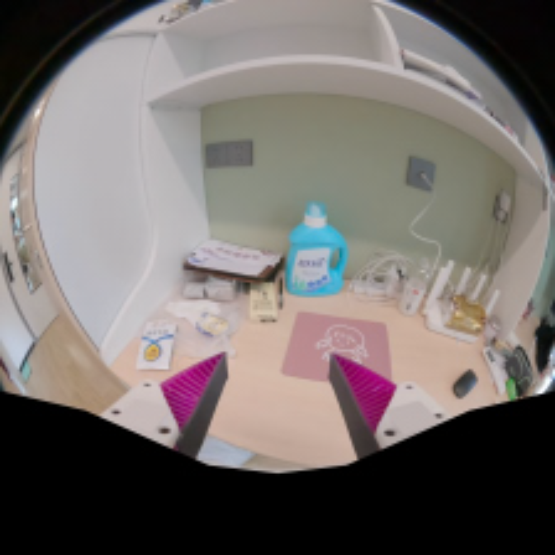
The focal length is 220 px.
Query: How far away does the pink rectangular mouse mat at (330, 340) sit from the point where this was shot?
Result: 521mm
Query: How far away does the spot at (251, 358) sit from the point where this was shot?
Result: 481mm
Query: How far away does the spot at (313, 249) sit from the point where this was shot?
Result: 578mm
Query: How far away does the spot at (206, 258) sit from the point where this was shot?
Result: 697mm
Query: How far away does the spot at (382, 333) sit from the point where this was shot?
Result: 532mm
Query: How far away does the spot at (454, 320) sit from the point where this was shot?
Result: 461mm
